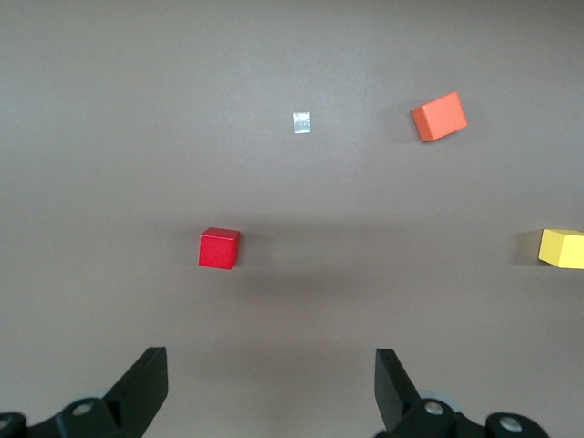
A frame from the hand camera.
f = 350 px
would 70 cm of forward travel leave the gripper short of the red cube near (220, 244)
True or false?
False
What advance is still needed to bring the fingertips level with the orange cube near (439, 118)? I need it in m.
Approximately 0.328 m.
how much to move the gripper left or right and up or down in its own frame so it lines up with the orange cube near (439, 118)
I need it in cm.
It's 20.5 cm right and 17.6 cm up.
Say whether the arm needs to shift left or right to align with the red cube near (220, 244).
Easy: left.
